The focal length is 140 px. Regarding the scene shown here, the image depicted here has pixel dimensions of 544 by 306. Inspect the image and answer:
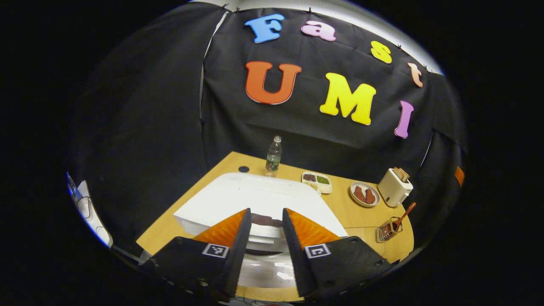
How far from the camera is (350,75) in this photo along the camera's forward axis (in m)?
0.56

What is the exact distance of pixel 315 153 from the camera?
803mm

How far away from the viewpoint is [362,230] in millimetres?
359

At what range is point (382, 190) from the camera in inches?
22.19

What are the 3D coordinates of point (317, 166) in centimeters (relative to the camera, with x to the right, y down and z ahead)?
(29.8, 8.3, 84.2)

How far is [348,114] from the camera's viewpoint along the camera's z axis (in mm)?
670

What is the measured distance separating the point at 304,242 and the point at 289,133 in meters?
0.73

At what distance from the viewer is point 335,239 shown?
73 mm

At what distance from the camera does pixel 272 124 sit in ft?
2.52

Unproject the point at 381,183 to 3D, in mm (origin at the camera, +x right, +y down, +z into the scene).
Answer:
(651, 191, 597)

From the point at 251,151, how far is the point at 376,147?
2.704ft

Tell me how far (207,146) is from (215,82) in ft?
1.65

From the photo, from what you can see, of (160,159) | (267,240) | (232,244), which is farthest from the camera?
(160,159)

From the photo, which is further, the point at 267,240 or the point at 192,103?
the point at 192,103

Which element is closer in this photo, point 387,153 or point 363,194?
point 363,194

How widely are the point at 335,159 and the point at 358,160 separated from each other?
0.555ft

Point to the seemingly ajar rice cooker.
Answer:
(263, 199)

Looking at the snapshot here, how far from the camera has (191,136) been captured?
0.77 m
